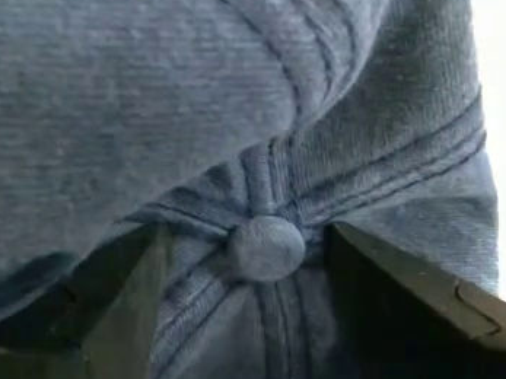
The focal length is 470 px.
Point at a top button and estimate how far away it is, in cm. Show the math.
Location: (266, 247)
Edge pixels: (229, 249), (305, 249)
Size in the image = 305 - 229 = 76 px
Actual size ~ 1.7 cm
Distance = focal length * actual size / size in the image = 470 * 1.7 / 76 = 10.5 cm
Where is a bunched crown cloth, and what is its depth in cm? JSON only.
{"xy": [210, 268], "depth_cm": 10.3}
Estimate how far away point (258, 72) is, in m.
0.080
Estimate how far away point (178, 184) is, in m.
0.089
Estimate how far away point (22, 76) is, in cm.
6.7
